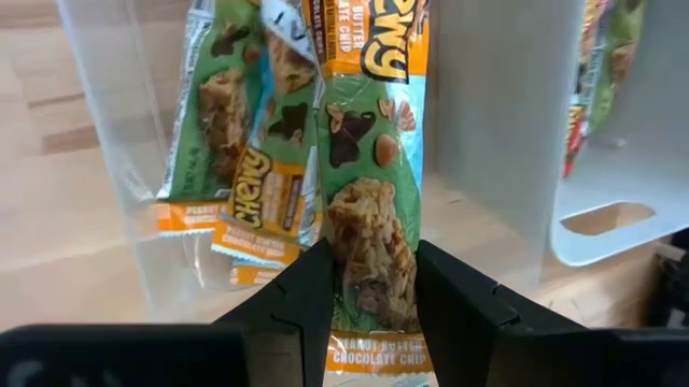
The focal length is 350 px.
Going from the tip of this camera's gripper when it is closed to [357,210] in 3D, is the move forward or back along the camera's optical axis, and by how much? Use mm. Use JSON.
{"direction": "back", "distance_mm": 24}

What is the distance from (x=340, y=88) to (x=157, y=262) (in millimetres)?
130

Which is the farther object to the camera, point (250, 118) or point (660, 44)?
point (660, 44)

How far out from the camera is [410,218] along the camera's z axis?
86 millimetres

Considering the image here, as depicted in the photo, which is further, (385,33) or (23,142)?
(23,142)

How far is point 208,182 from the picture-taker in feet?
0.431

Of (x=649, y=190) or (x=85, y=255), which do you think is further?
(x=649, y=190)

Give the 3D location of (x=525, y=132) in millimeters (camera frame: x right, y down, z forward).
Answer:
(66, -24, 128)

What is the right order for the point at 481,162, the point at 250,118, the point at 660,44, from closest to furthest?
the point at 250,118 < the point at 481,162 < the point at 660,44

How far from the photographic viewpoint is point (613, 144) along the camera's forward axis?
0.709ft

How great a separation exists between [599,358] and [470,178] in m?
0.132

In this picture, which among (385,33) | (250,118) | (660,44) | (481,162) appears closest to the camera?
(385,33)

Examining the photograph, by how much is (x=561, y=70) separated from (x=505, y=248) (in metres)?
0.172

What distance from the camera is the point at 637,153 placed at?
207 mm

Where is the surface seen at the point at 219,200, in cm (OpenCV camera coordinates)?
(-5.0, 0.2, 13.6)

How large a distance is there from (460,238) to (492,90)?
0.387 feet

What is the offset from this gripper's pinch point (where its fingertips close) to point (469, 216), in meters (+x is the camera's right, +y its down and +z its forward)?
(0.071, -0.006, 0.121)

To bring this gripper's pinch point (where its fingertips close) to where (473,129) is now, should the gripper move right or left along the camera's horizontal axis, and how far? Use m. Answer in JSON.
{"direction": "right", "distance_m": 0.046}

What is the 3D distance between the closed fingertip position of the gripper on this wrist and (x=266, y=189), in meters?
0.050

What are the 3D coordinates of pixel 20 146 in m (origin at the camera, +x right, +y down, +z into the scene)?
(-0.122, -0.019, 0.129)

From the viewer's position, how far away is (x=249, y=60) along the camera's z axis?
12.1cm

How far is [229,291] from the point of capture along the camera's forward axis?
179 mm

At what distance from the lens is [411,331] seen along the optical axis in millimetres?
91

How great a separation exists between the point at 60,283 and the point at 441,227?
0.198 meters

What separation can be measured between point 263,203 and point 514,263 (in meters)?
0.214

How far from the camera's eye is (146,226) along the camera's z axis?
6.06 inches

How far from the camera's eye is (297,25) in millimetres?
108
